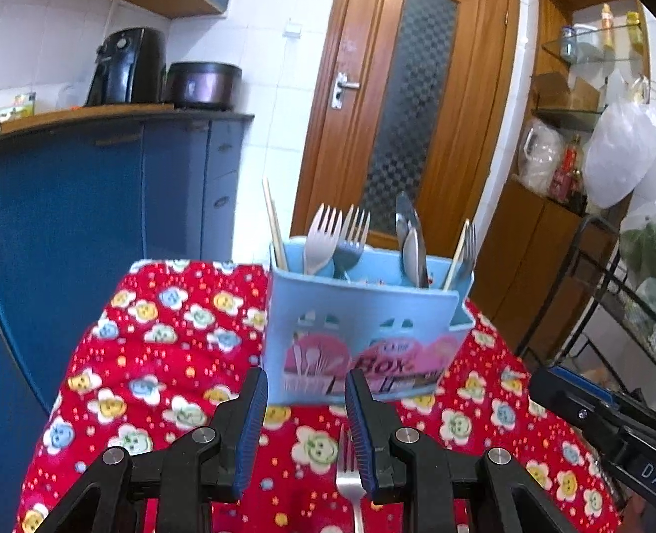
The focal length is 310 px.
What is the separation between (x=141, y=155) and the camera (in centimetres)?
60.0

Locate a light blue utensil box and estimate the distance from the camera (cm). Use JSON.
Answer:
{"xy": [365, 335], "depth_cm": 22.7}

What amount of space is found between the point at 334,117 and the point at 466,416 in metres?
1.297

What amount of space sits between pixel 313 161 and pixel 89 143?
1.044 meters

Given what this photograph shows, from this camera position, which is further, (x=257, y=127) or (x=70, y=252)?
(x=257, y=127)

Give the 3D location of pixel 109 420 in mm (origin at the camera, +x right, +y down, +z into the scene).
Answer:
(-183, 126, 186)

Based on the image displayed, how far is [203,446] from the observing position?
6.5 centimetres

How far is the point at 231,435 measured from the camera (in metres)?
0.072

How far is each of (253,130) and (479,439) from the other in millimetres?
1427

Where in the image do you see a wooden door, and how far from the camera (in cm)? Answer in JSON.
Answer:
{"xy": [405, 106], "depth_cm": 122.9}

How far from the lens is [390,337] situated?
229 millimetres

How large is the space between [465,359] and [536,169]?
105.1 centimetres

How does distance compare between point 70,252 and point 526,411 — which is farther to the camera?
point 70,252

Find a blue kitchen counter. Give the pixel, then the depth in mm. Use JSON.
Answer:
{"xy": [66, 195], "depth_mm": 391}

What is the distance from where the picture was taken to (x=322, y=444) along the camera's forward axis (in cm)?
21.7

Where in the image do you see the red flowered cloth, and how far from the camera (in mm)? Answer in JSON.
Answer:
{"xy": [166, 355], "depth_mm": 275}

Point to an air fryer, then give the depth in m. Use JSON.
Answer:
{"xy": [129, 68], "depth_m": 0.613}

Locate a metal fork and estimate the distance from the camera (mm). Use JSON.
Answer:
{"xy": [355, 499], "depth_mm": 183}

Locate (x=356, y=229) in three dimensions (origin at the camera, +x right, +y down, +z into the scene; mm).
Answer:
(25, -32, 266)

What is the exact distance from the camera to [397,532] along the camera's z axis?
0.524 feet

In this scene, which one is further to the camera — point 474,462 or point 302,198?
point 302,198

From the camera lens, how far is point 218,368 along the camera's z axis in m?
0.283

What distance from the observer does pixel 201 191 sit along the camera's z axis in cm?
102.2
